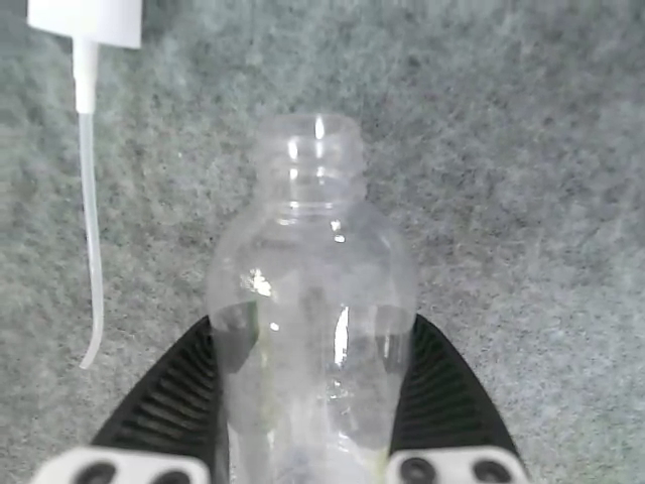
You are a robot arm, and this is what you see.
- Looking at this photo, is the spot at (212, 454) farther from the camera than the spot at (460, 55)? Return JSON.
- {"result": false}
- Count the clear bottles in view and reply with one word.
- One
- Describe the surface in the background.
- Mottled grey, felt-like surface
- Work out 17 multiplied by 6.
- It is 102
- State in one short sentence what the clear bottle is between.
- The clear bottle is between the two black gripper fingers.
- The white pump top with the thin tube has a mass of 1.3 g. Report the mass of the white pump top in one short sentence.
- The white pump top has a mass of 1.3 g.
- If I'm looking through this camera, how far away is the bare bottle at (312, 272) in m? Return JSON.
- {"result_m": 0.123}
